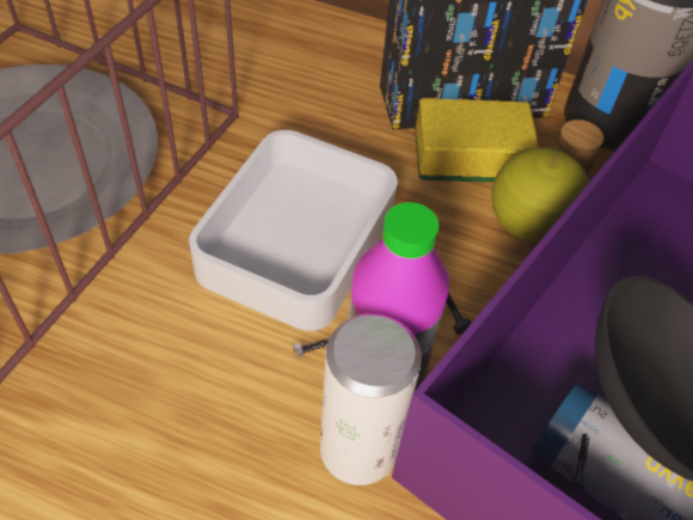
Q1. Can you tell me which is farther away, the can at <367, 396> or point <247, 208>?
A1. point <247, 208>

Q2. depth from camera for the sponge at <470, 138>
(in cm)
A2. around 67.0 cm

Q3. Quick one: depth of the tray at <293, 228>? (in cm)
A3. around 64.7 cm

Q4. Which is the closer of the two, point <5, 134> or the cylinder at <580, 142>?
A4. point <5, 134>

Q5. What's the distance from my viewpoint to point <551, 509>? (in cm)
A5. around 41.0 cm

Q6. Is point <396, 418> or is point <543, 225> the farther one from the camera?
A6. point <543, 225>

